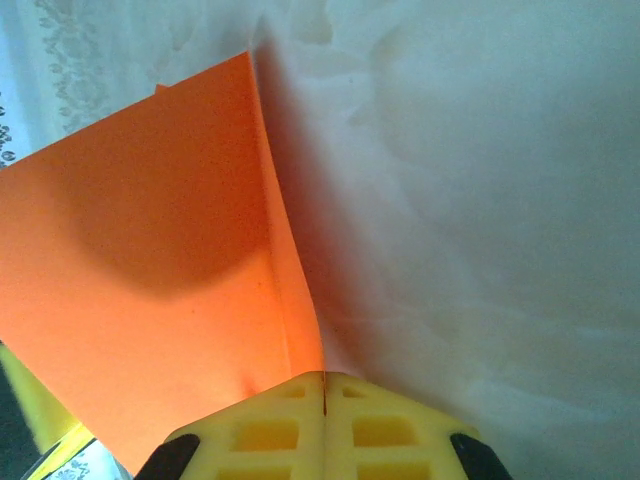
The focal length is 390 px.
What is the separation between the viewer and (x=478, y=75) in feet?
0.193

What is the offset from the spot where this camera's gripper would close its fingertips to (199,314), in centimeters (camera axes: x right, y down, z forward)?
(-3.5, -1.5, 2.0)

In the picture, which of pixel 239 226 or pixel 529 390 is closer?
pixel 529 390

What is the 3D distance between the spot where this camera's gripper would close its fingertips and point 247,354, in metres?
0.035

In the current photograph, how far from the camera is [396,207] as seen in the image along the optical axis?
76 millimetres

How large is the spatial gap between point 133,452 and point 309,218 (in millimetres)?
93

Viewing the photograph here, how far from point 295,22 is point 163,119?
0.129 feet

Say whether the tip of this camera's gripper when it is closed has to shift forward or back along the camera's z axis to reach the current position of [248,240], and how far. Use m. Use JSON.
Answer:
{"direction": "forward", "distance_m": 0.018}

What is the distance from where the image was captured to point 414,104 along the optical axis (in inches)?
2.70

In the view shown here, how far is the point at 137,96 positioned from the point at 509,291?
18.7cm

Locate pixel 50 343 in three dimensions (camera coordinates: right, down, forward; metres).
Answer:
(-0.074, 0.027, 0.107)

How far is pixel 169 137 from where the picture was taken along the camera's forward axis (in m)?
0.098

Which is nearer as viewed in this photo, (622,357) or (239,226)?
(622,357)

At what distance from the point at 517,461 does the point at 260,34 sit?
0.108 meters

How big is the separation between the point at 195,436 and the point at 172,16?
0.456 ft

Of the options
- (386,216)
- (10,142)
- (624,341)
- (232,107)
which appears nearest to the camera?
(624,341)

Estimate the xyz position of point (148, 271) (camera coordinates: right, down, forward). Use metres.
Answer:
(-0.047, 0.007, 0.107)

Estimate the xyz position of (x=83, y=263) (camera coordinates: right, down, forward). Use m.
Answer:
(-0.062, 0.005, 0.102)

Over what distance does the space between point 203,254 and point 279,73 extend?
5.2 centimetres

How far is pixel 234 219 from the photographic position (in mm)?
109

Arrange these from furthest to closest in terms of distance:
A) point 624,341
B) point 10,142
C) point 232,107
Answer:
point 10,142 > point 232,107 > point 624,341

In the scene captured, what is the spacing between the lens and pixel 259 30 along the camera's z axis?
100 mm

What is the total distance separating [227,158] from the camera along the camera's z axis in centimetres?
10.4

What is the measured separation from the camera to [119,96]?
0.688ft

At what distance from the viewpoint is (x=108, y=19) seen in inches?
7.82

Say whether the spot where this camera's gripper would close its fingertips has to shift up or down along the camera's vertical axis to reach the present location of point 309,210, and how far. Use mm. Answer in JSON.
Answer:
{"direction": "up", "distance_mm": 44}

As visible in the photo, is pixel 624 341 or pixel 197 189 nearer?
pixel 624 341
